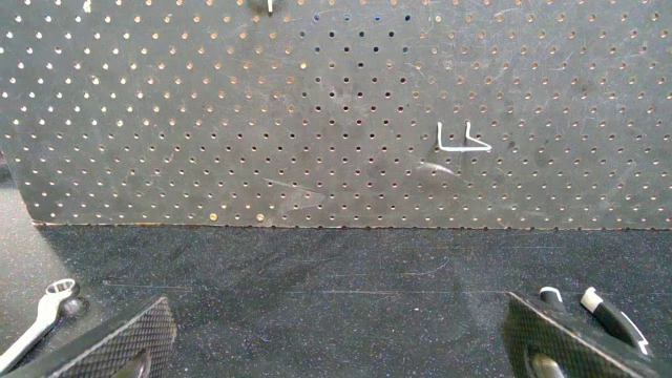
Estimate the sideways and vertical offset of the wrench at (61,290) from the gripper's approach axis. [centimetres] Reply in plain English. The sideways and vertical offset from the gripper's axis to the wrench at (61,290) is 24.3 centimetres left and 13.5 centimetres down.
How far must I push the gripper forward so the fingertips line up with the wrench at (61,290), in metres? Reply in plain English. Only counting the approach direction, the wrench at (61,290) is forward of the fingertip plane by 0.138 metres.
